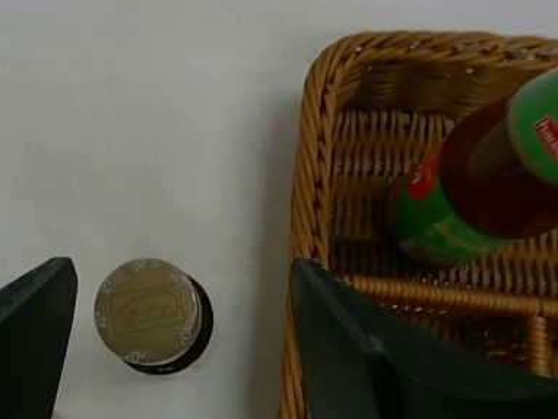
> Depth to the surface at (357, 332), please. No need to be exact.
0.09 m
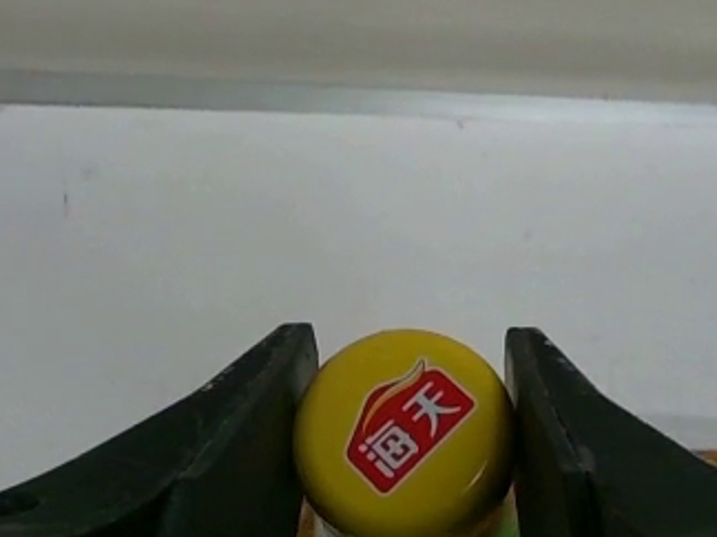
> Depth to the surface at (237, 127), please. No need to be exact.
0.51 m
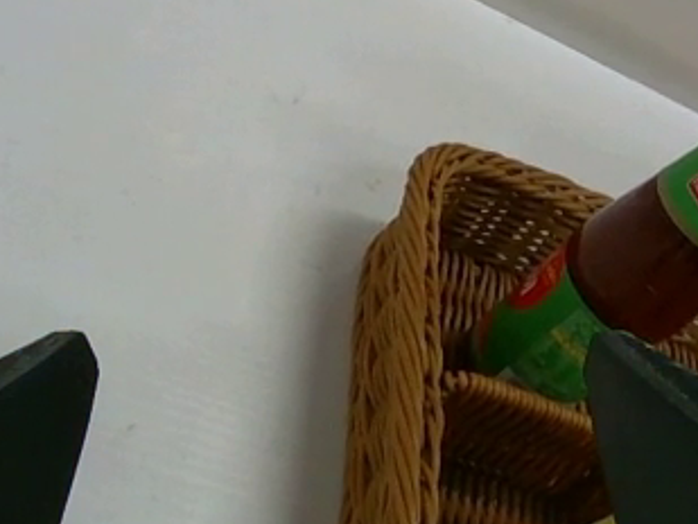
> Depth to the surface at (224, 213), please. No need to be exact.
0.38 m
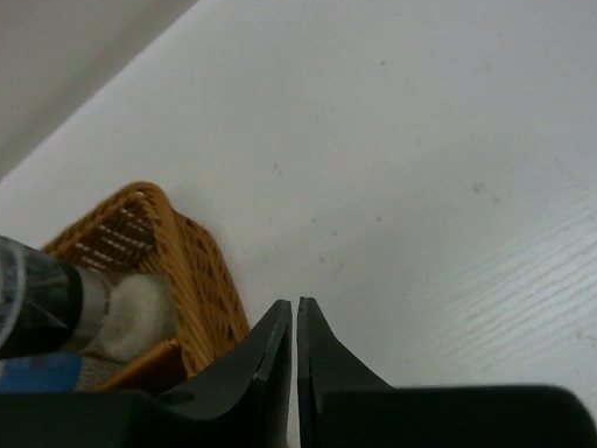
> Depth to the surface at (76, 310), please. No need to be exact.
0.24 m
